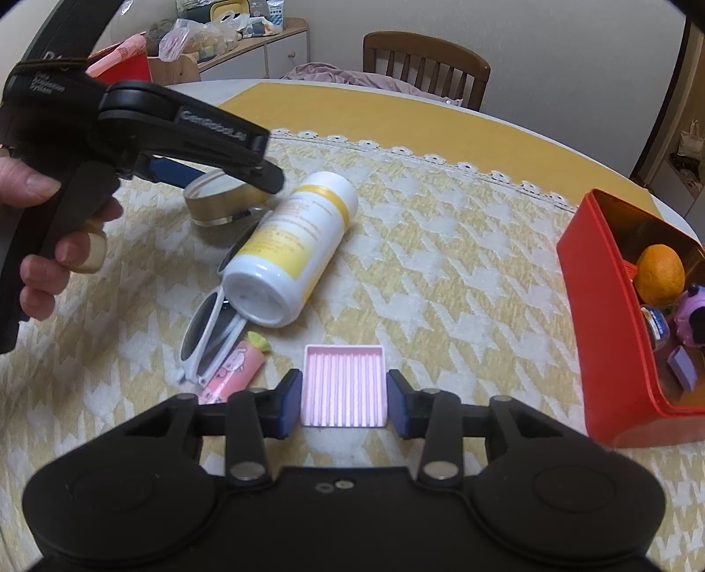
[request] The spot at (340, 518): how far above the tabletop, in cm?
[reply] 10.8
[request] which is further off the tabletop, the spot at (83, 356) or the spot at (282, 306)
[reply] spot at (282, 306)
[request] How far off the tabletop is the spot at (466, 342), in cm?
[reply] 0.0
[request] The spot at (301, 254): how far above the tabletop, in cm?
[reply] 4.2
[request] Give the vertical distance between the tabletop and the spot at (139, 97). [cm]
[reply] 13.5
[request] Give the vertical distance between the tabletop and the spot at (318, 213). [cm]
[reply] 4.3
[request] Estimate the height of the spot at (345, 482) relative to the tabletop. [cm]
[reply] 10.1
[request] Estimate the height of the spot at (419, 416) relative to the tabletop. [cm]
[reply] 6.7
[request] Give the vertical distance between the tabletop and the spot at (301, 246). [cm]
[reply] 4.4
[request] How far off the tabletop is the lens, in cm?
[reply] 16.6
